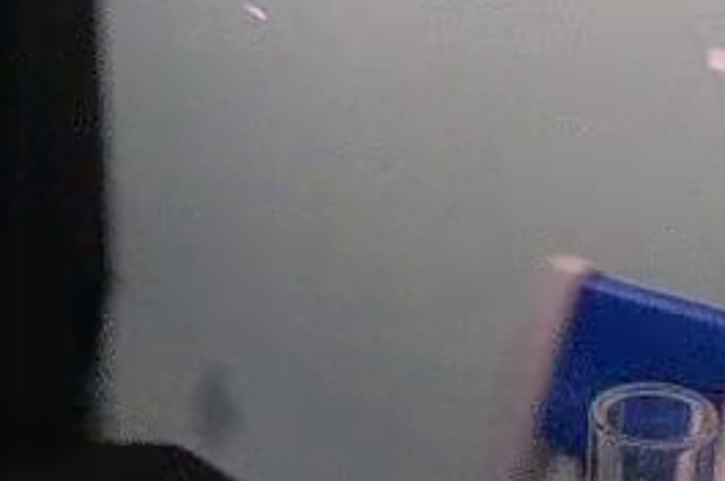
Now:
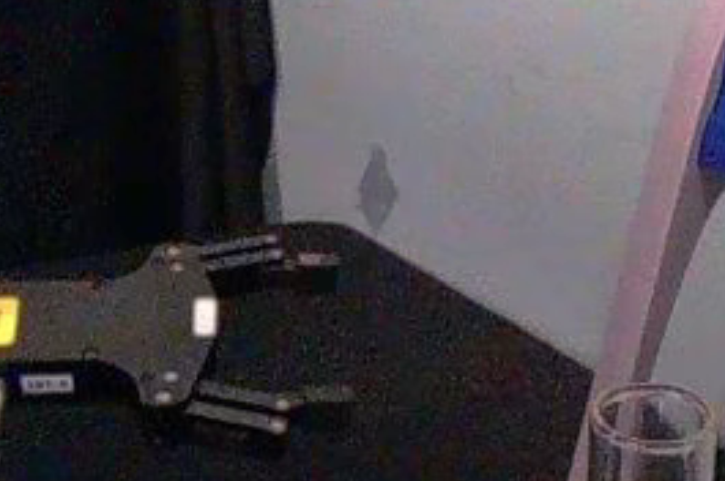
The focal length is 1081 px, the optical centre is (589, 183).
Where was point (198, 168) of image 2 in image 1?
[20, 382]
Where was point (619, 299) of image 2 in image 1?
out of view
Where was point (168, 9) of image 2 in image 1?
[1, 218]
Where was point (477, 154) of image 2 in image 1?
[320, 381]
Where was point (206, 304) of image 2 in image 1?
out of view
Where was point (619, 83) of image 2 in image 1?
[464, 321]
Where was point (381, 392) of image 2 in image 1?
out of view
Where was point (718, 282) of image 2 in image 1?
out of view
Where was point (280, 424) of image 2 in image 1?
out of view
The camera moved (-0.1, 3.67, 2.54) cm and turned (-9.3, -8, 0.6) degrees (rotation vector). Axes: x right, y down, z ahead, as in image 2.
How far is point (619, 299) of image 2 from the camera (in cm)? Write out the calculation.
Same point in image 1: out of view, so can't triangulate
Estimated depth ~ 43.3 cm
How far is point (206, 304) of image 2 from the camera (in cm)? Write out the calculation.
Same point in image 1: out of view, so can't triangulate
Estimated depth ~ 42.9 cm
